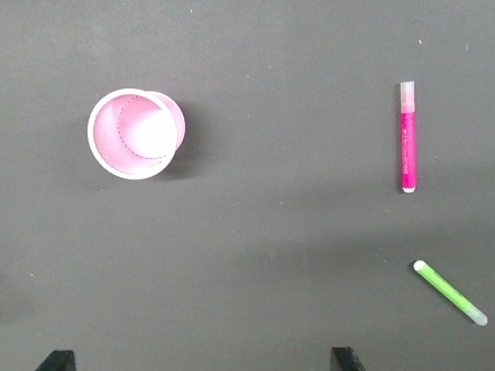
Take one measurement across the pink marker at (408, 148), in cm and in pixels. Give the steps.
Real size: about 13.1 cm
Edge pixels: (408, 82), (408, 192)
Apparent size = 192 - 82 = 110 px
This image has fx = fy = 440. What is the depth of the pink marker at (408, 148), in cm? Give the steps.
Depth = focal length * real size / apparent size = 440 * 13.1 / 110 = 52.4 cm
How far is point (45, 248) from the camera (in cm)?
57.3
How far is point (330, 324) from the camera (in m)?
0.599
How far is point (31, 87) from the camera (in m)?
0.517
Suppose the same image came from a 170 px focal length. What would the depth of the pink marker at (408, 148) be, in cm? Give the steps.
Depth = focal length * real size / apparent size = 170 * 13.1 / 110 = 20.2 cm
